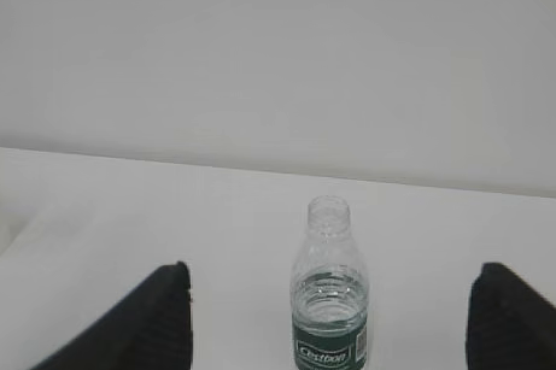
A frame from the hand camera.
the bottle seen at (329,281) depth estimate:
42.8 centimetres
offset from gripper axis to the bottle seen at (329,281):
right: 0.7 centimetres, then down: 18.2 centimetres
